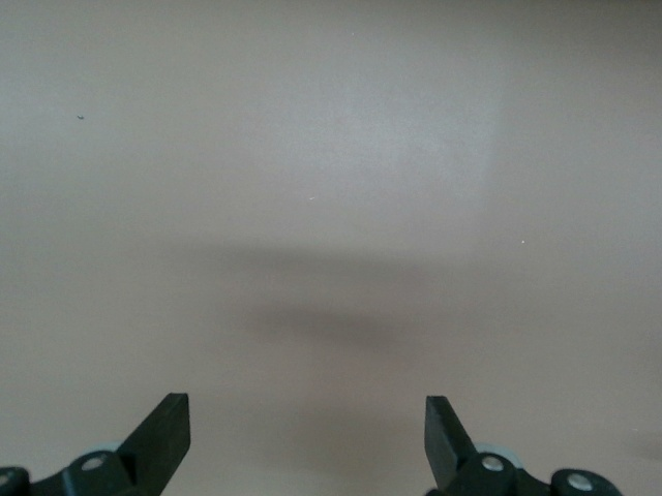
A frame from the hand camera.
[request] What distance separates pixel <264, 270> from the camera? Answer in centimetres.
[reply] 52.9 cm
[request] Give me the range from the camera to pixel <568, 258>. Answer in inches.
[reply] 20.0 in
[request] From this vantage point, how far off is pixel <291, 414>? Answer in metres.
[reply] 0.559 m
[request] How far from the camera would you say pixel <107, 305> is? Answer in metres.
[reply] 0.547 m
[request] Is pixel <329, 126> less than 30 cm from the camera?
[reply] no
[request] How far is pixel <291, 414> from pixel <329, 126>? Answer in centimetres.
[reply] 39.2 cm
